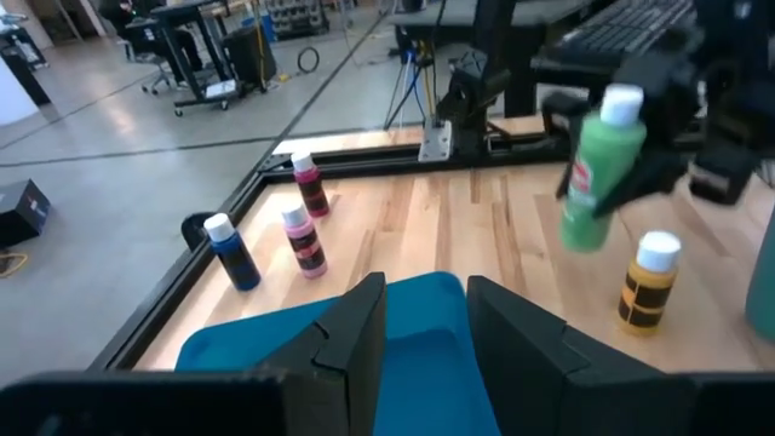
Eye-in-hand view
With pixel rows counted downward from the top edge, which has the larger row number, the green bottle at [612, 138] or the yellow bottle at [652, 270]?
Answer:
The yellow bottle
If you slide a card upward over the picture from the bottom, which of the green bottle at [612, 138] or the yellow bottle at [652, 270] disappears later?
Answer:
The green bottle
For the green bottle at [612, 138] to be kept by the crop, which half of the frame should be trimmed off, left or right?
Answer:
Left
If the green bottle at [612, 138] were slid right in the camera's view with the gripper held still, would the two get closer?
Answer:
No
